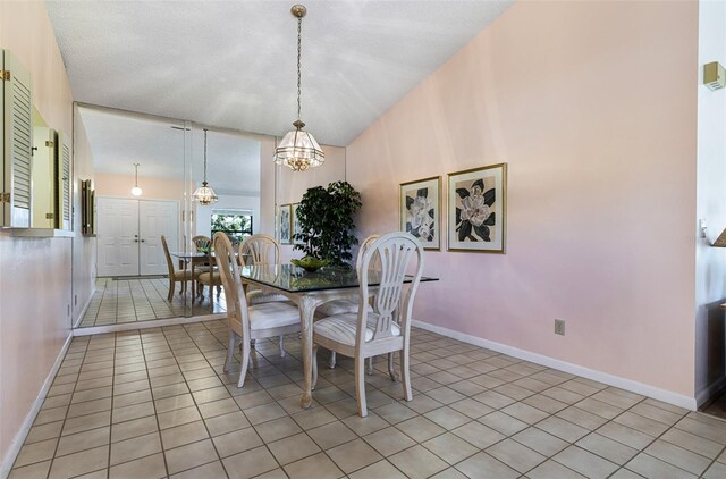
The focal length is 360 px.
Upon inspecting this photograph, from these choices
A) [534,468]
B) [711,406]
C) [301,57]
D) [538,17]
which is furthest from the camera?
[301,57]

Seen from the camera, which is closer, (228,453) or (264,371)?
(228,453)

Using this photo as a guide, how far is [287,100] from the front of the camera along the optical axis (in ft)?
13.6

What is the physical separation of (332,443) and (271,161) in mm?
4097

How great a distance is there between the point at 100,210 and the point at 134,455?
398 centimetres

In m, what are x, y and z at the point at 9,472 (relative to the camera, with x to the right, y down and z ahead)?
(-1.51, 1.00, 1.56)

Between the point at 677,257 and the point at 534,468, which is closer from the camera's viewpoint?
the point at 534,468

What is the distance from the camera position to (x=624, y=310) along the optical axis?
2.46 m

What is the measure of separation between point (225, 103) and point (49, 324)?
267cm

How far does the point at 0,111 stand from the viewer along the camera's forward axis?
56.0 inches

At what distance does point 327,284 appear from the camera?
7.57ft

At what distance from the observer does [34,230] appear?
1.67 metres

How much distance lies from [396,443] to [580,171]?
2247 millimetres

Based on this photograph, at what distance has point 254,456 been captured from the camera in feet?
5.55

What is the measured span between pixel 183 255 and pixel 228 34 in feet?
8.37

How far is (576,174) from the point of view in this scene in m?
2.70

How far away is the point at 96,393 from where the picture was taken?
2359mm

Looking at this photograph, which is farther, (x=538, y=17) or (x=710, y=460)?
(x=538, y=17)

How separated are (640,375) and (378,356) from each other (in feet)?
6.12

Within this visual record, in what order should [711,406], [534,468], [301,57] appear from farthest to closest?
[301,57], [711,406], [534,468]

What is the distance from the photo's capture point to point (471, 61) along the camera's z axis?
11.3 ft

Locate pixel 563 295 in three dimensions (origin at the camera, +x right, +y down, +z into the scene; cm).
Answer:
(153, 43, 279)

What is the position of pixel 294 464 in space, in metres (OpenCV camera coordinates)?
(-0.31, 1.01, 1.63)
